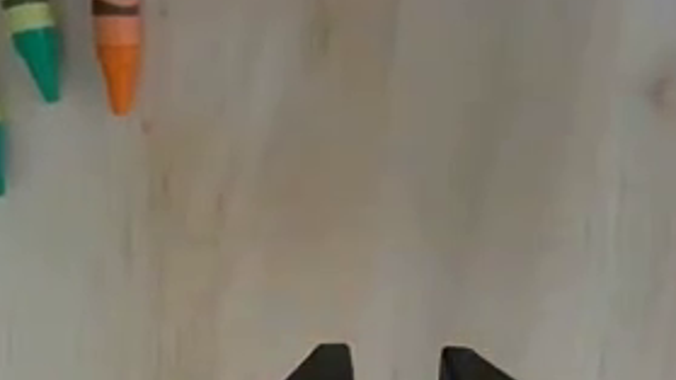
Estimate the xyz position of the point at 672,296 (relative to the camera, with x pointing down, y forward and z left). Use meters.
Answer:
(0.022, 0.163, -0.069)

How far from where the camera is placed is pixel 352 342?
165 millimetres

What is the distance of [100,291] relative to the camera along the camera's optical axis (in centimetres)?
16.4

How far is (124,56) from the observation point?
15.0 cm

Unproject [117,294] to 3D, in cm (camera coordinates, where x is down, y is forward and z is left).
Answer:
(2.2, 16.4, 4.6)

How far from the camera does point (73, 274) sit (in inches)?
6.44

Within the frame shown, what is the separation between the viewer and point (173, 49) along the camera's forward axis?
0.155m

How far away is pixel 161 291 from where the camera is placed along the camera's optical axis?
0.164 meters

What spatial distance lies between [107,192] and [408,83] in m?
0.064

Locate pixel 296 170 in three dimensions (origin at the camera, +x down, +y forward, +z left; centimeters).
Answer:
(-0.4, 15.9, 0.8)

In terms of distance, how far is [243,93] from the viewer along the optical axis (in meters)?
0.157

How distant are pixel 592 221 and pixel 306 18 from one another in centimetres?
7.0

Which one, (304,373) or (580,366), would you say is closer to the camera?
(304,373)

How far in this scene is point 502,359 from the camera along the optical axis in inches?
6.52

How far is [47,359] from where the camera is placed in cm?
16.7

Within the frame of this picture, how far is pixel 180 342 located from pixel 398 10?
0.265 feet

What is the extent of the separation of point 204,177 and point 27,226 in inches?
1.50

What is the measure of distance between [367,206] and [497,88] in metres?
0.034

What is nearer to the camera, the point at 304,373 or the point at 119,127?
the point at 304,373
